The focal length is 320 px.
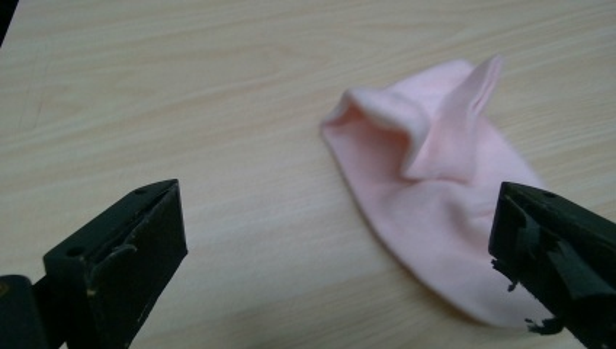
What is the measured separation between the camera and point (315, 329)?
111mm

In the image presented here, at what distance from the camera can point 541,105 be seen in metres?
0.16

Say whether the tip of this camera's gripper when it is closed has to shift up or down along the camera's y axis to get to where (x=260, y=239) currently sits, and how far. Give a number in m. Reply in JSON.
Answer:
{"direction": "down", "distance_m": 0.020}

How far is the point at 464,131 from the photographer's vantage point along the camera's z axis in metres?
0.14

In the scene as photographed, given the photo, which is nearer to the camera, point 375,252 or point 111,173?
point 375,252

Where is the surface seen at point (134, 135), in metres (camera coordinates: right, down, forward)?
(-0.090, -0.020, 0.163)

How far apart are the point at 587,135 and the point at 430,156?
0.09m

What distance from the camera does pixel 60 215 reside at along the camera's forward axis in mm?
139

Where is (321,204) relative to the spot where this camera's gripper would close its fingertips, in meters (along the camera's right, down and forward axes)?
(-0.004, 0.007, 0.026)

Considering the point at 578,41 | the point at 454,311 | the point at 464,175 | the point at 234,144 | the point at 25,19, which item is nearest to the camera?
the point at 454,311

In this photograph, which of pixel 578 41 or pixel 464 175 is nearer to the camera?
pixel 464 175

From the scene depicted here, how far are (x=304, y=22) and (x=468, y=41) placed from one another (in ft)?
0.34

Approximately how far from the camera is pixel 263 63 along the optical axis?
0.19m

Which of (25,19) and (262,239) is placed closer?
(262,239)

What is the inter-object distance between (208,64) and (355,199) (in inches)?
4.82

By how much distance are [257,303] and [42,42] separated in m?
0.23

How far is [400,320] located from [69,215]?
0.15m

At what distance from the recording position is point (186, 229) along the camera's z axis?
0.442 ft

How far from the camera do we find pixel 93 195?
14.5cm

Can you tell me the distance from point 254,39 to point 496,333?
195mm

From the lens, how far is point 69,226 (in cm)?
13.6

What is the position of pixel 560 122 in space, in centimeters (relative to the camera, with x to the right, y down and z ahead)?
(12.8, -2.6, 15.7)

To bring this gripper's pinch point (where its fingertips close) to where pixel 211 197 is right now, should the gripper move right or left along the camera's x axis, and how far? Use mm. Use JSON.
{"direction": "left", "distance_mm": 54}

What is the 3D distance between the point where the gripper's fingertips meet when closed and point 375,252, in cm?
3.3

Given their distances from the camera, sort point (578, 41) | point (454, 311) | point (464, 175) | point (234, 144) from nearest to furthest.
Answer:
point (454, 311) < point (464, 175) < point (234, 144) < point (578, 41)

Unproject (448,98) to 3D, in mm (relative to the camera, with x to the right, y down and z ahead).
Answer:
(69, -37, 152)

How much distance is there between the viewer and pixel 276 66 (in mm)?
187
